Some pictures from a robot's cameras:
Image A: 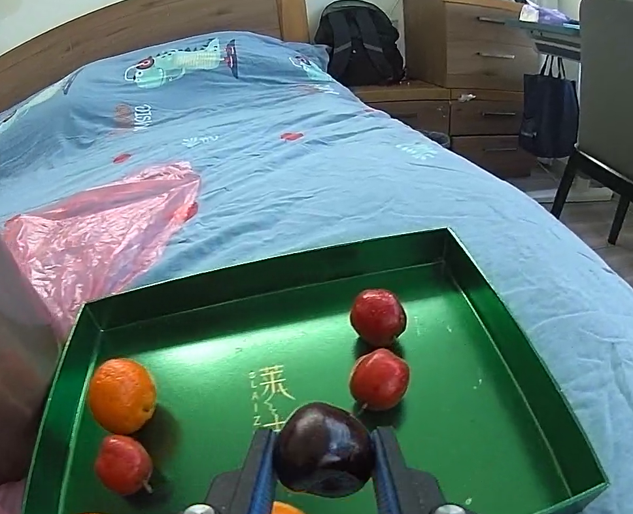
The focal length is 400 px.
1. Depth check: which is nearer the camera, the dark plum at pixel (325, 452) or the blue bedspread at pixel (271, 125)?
The dark plum.
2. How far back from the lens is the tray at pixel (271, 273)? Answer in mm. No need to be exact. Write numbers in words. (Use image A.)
Three hundred millimetres.
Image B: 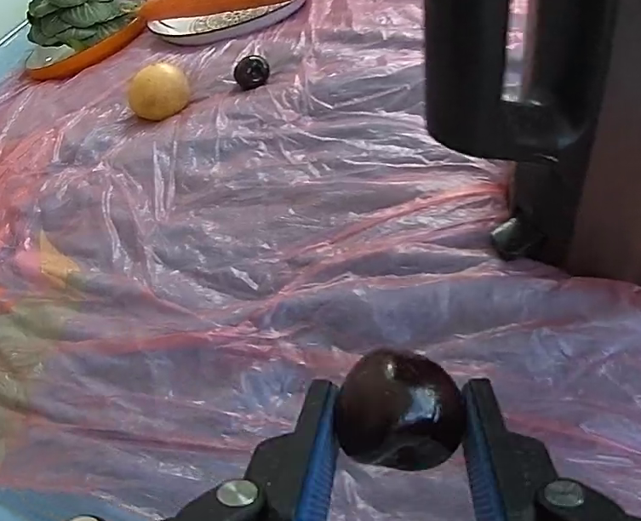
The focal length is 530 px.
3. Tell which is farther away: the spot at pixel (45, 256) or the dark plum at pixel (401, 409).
The spot at pixel (45, 256).
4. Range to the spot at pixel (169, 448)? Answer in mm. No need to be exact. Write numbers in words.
Two hundred thirteen millimetres.
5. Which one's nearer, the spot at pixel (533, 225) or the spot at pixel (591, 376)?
The spot at pixel (591, 376).
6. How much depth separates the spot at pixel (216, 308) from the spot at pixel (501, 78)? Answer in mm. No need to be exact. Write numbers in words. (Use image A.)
One thousand one hundred sixty-seven millimetres.
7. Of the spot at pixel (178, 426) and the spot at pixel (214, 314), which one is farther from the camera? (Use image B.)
The spot at pixel (214, 314).
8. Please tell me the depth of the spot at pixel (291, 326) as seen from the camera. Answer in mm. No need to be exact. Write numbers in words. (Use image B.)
Two hundred forty millimetres.
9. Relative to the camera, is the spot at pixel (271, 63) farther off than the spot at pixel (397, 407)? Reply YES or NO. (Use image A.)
YES.
